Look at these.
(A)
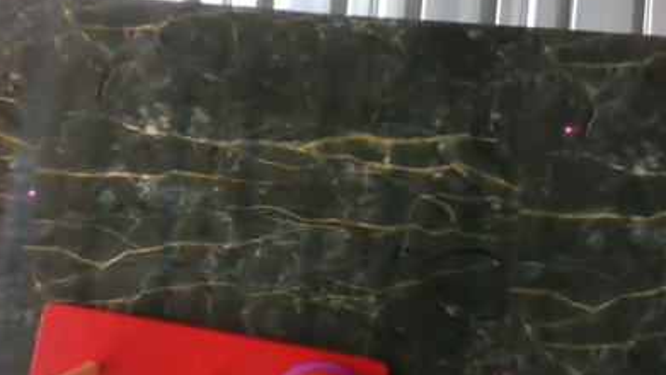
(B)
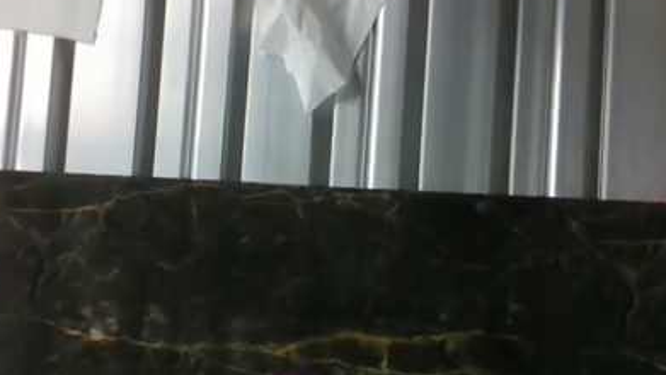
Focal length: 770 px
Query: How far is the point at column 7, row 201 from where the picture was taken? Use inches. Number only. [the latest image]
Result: 13.4
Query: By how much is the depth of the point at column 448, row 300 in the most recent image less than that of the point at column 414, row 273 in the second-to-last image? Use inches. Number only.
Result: 2.7
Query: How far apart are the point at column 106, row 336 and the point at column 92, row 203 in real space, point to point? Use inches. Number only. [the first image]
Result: 2.8
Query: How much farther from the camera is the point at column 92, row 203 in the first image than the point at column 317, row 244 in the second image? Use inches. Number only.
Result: 2.6
